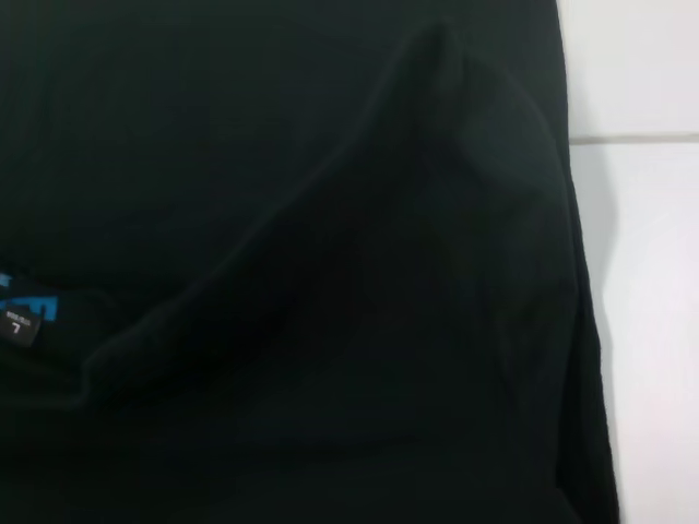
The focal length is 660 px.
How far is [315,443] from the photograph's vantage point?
22.9cm

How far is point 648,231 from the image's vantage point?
25.2 cm

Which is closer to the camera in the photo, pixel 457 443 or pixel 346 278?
pixel 457 443

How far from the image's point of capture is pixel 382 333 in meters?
0.247

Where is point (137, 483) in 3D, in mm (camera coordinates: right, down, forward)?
(-77, 77, 234)

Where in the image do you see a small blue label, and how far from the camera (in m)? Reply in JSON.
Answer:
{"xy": [30, 302], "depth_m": 0.290}

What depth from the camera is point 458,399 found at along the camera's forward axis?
22.7 centimetres

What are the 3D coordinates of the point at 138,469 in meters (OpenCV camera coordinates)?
(-0.077, 0.073, 0.236)

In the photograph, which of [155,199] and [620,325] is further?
[155,199]

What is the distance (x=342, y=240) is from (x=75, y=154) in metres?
0.158

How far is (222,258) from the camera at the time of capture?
11.00 inches

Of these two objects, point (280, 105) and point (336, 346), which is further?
point (280, 105)

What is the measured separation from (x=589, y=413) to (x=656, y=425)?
21mm

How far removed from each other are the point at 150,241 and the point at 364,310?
106 mm

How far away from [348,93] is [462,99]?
0.059 meters

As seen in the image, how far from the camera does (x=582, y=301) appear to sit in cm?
23.5

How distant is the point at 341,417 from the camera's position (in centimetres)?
23.2

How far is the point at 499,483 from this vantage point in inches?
8.23
